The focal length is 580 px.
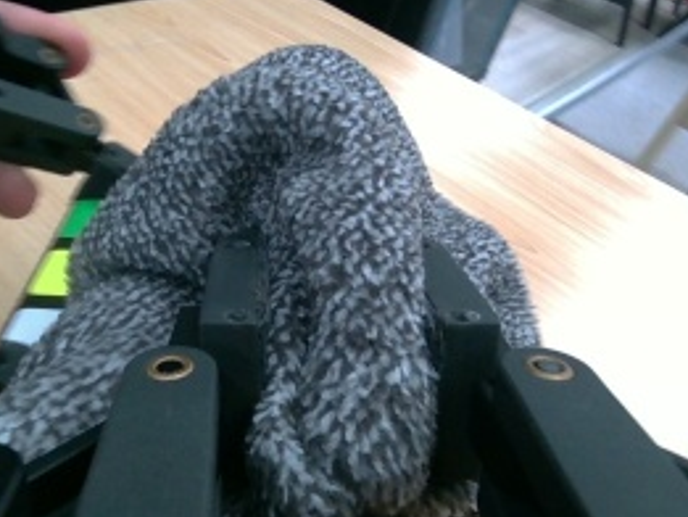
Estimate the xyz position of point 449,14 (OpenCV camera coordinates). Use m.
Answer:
(0.287, -0.675, 1.603)

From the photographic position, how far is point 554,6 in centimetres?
308.8

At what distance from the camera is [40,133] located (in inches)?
5.37

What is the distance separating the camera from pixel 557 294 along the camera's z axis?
34.6 cm

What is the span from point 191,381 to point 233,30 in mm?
491

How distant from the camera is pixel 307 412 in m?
0.070

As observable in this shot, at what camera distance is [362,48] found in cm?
53.6

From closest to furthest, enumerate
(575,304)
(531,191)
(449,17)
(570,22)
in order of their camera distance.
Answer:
(575,304)
(531,191)
(449,17)
(570,22)

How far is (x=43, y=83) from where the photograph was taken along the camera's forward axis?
0.147m

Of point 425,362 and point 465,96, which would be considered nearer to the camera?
point 425,362

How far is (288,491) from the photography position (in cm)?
6.6

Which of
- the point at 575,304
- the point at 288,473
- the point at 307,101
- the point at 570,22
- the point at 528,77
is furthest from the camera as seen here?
the point at 570,22

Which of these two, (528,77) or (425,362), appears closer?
(425,362)

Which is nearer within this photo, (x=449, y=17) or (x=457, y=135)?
(x=457, y=135)

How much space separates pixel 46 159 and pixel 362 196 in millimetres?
104

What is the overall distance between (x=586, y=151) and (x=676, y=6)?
3833mm

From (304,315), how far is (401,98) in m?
0.429

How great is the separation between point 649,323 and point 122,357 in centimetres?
34.3

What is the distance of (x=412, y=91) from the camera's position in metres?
0.496

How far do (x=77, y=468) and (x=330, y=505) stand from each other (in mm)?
29

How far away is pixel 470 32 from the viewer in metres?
1.917

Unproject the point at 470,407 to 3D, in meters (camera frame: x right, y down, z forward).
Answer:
(0.016, 0.020, 0.078)

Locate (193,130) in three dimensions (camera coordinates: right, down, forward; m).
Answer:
(-0.024, -0.020, 0.088)
